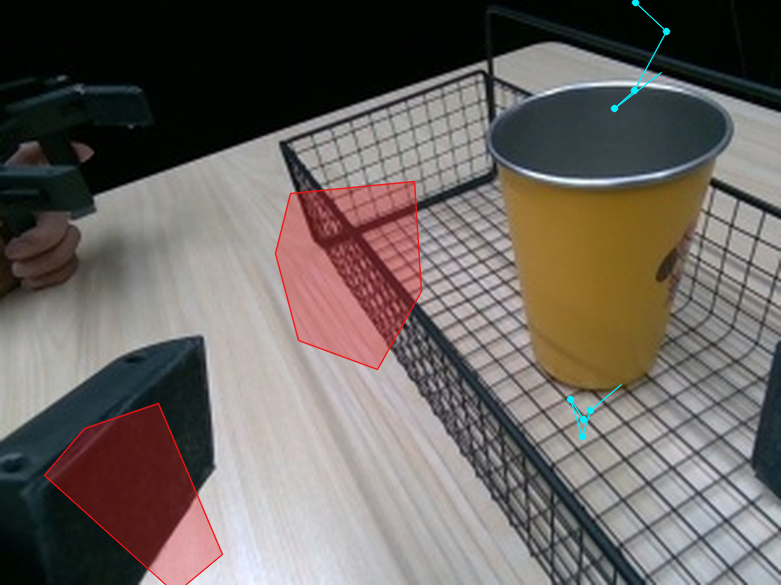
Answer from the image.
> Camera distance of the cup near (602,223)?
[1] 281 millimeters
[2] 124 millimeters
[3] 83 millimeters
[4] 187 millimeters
[4]
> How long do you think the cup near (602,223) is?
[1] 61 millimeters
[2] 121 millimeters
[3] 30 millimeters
[2]
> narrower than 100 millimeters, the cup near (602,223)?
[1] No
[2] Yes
[2]
